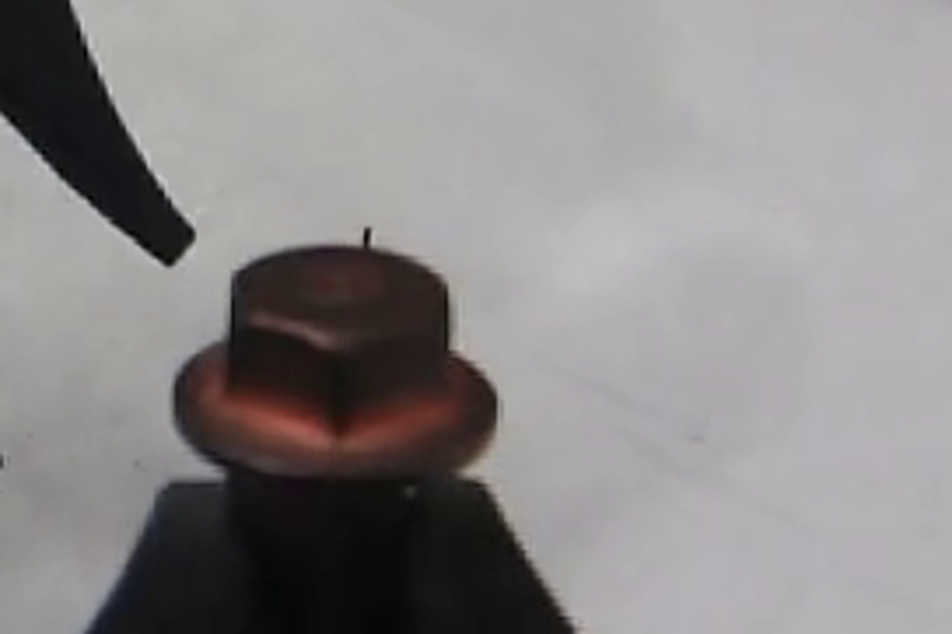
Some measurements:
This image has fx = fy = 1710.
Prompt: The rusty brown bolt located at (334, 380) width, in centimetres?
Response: 1.7 cm

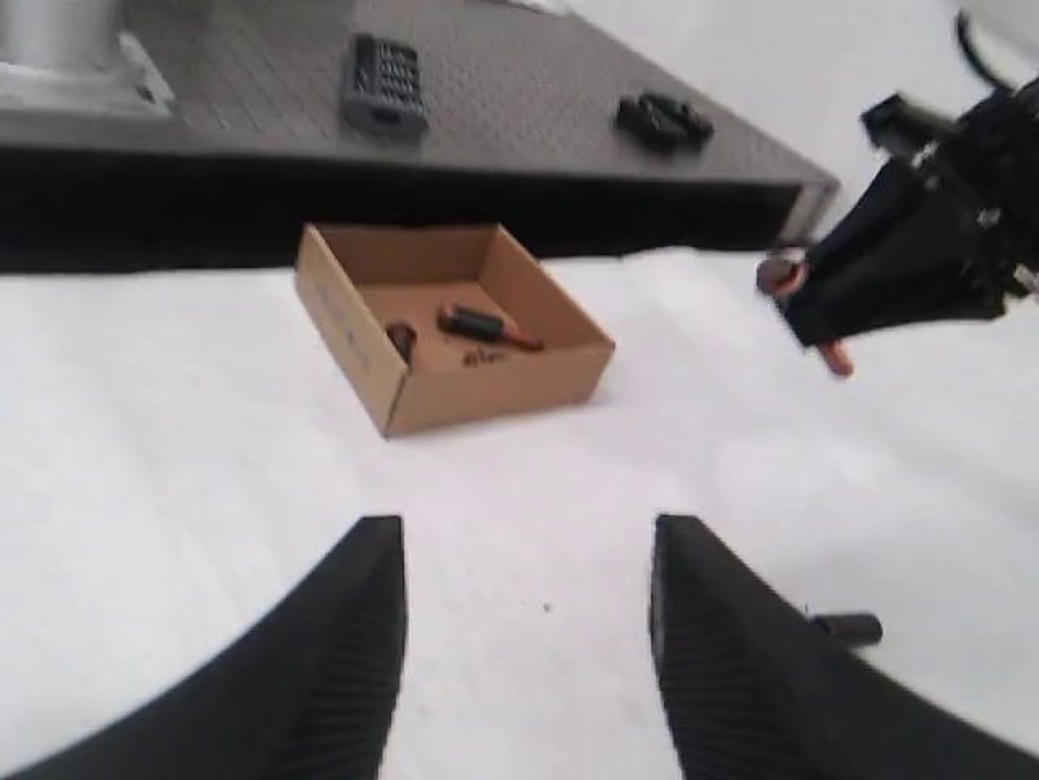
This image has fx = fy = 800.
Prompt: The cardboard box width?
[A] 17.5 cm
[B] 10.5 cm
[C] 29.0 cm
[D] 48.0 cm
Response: A

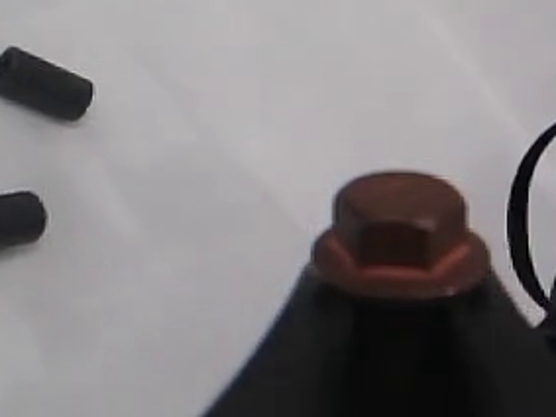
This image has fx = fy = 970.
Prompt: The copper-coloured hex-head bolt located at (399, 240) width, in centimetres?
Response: 1.7 cm

